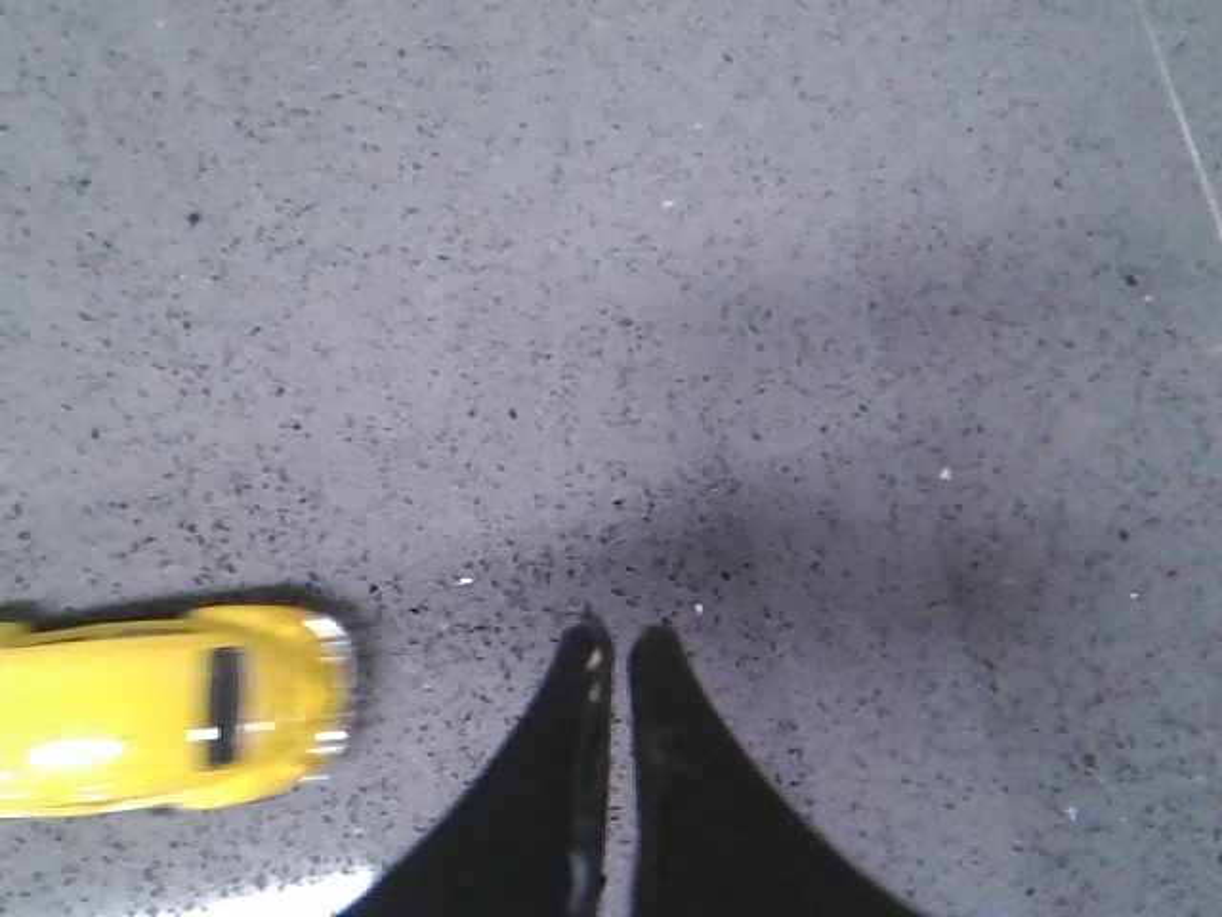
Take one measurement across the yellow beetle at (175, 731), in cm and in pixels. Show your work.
Actual size ≈ 4.3 cm
Edges: (170, 620), (179, 807)
Apparent size = √((179 − 170)² + (807 − 620)²) = 187 px
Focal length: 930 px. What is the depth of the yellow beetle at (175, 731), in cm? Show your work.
Depth = focal length × actual size / apparent size = 930 × 4.3 / 187 = 21.4 cm
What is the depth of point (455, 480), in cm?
26.3
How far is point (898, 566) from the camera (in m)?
0.27
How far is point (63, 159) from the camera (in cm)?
27.1
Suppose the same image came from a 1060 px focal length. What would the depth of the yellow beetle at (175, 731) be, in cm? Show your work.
Depth = focal length × actual size / apparent size = 1060 × 4.3 / 187 = 24.4 cm
